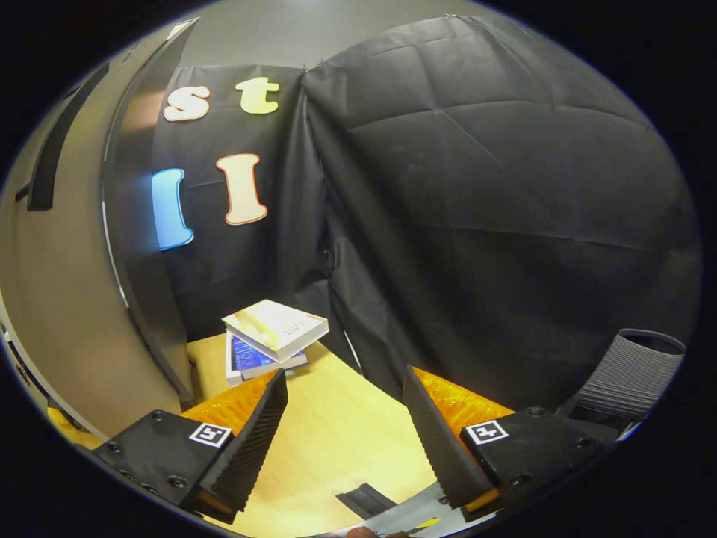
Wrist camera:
Question: Work out how far pixel (187,368) is from the camera's viewpoint. Measure in m.
Answer: 0.335 m.

Question: Is pixel (395,105) more than 0.87 m from where the picture was taken? Answer yes or no.
Answer: No.

Question: How far off is pixel (477,344) from whoever took this picture in m?
Answer: 0.563 m.

Question: What distance separates pixel (427,132) from pixel (477,344) in m?
Answer: 0.650 m.

Question: distance from camera to pixel (323,385) in m?
Answer: 0.477 m.

Question: What depth does the camera see pixel (510,397) at in m?
Answer: 0.500 m.

